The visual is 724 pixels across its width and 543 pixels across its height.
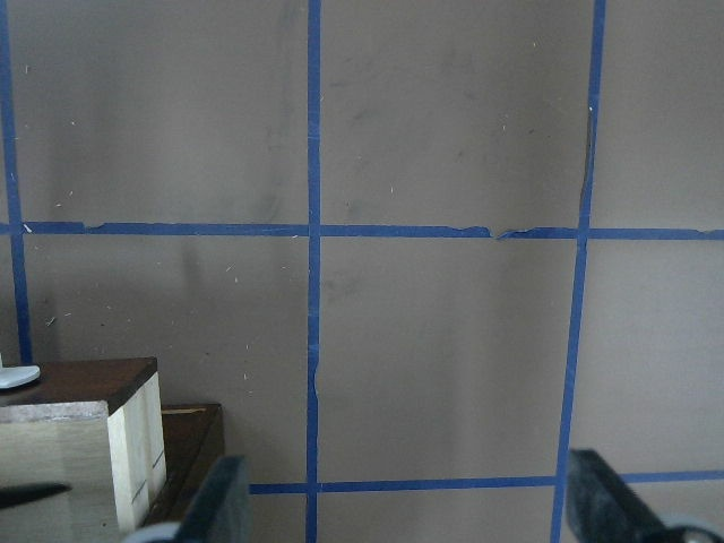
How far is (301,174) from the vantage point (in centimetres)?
43.9

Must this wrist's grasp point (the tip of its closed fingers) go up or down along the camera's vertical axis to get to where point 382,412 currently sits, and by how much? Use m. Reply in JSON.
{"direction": "down", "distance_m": 0.069}

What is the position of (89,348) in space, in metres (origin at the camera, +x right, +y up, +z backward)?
(-0.235, -0.065, -0.451)

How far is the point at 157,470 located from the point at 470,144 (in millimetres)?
339

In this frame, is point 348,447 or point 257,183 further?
point 348,447

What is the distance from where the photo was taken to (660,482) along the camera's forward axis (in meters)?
0.52

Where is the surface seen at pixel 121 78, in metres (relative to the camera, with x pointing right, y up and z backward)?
(-0.192, 0.155, -0.415)

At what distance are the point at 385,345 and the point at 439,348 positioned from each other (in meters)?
0.05

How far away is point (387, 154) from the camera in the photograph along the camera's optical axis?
0.44m

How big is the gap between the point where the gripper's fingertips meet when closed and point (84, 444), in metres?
0.21

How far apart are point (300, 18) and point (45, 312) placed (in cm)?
32.2

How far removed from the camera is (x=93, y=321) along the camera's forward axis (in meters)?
0.45

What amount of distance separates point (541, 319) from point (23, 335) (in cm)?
45.1

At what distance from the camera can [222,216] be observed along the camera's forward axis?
44.0 centimetres

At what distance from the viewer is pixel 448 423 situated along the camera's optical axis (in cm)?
48.7

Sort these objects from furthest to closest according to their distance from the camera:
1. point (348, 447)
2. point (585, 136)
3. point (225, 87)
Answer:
1. point (348, 447)
2. point (585, 136)
3. point (225, 87)

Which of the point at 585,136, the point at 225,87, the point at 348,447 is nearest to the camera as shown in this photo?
the point at 225,87

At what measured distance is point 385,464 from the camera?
1.604 ft

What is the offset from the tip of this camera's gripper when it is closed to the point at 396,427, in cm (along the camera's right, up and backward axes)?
(1.8, -8.4, -32.3)

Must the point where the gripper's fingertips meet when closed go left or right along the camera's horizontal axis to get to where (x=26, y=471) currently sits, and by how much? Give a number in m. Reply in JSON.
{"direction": "left", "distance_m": 0.201}

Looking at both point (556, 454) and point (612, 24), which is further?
point (556, 454)

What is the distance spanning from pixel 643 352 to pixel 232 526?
0.47 m

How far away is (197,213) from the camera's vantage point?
43.8cm

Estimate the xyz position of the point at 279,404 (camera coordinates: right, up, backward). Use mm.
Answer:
(-75, -118, -472)

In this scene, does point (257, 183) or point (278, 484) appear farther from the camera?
point (278, 484)

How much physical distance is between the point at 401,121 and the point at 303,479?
33.2 cm

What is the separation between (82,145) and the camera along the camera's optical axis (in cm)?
42.2
